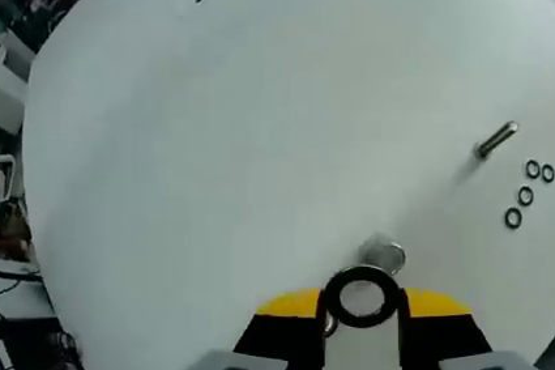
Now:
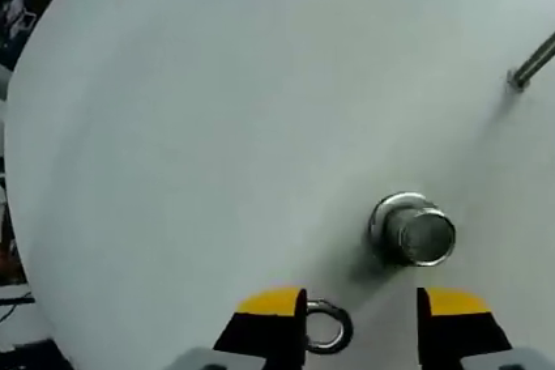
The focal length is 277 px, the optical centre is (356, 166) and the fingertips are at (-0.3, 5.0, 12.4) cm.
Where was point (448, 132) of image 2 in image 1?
[420, 189]
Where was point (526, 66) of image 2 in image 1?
[489, 141]
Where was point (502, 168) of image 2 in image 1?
[457, 218]
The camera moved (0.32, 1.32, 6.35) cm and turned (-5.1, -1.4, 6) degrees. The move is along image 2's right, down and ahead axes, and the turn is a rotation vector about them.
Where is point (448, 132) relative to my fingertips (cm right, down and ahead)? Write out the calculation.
In image 1: (420, 189)
Lens distortion: too large to triangulate
Estimated depth ≈ 15.6 cm
Right of the camera ≈ 5.4 cm
Down from the camera ≈ -2.0 cm
From the fingertips = (right, down, depth) - fingertips = (5.4, -2.0, 15.6) - (-0.3, 5.0, 12.4) = (5.7, -7.0, 3.2) cm
If I closed now, would that point be between the fingertips? no
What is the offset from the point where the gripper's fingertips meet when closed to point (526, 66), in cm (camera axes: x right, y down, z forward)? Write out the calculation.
In image 1: (489, 141)
Lens distortion: too large to triangulate
Estimated depth ≈ 13.8 cm
Right of the camera ≈ 10.4 cm
Down from the camera ≈ -6.2 cm
From the fingertips = (right, down, depth) - fingertips = (10.4, -6.2, 13.8) - (-0.3, 5.0, 12.4) = (10.7, -11.2, 1.4) cm
If I closed now, would that point be between the fingertips? no
